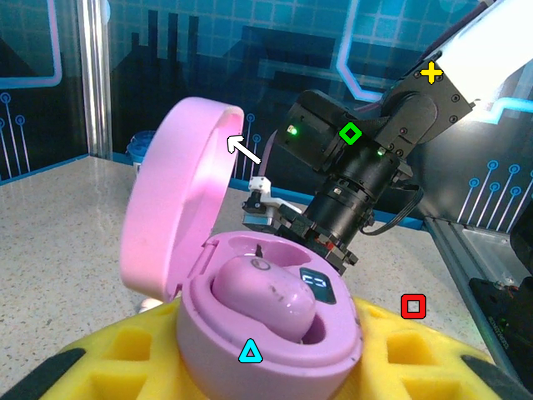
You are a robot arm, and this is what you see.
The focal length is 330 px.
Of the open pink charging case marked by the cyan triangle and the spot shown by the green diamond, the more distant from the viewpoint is the spot shown by the green diamond.
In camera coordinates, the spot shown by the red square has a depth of 38.4 cm.
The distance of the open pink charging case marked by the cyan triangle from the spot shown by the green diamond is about 30.0 cm.
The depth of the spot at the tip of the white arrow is 9.2 cm.
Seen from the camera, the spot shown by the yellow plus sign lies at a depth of 27.0 cm.
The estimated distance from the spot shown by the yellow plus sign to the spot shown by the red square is 26.3 cm.
